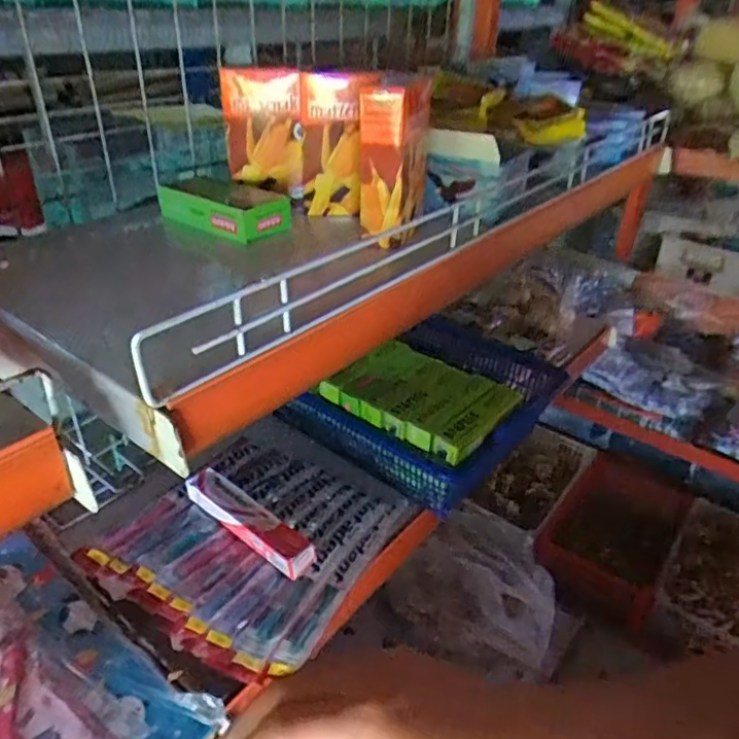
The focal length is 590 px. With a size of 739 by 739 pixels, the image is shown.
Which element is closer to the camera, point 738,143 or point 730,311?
point 738,143

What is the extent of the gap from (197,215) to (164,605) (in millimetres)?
355

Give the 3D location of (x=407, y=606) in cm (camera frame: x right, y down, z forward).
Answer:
(8.0, 50.2, 125.2)

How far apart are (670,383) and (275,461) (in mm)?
796

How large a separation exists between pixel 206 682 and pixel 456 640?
0.858 metres

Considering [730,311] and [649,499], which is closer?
[730,311]

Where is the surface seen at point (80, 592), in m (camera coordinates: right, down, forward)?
(-0.275, 0.212, 0.564)

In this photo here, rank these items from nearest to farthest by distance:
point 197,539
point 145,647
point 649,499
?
point 145,647
point 197,539
point 649,499

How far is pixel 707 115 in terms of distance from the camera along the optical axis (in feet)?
3.022

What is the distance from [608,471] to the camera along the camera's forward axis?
5.571 feet

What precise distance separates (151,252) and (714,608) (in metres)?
1.300

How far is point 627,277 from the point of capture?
1438 millimetres

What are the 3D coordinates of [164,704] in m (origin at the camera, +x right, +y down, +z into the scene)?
(-0.166, 0.271, 0.477)

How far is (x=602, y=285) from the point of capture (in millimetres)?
1359

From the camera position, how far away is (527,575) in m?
1.273

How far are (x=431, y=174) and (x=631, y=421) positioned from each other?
0.752 metres

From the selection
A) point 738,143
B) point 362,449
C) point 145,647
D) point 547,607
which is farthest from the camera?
point 547,607

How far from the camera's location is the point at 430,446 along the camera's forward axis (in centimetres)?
60.6

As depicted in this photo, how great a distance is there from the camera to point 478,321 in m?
0.931

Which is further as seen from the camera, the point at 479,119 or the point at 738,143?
the point at 738,143

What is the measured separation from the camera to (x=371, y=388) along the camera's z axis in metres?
0.682

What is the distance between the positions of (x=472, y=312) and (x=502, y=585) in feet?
2.025

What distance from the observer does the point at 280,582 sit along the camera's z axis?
554 mm
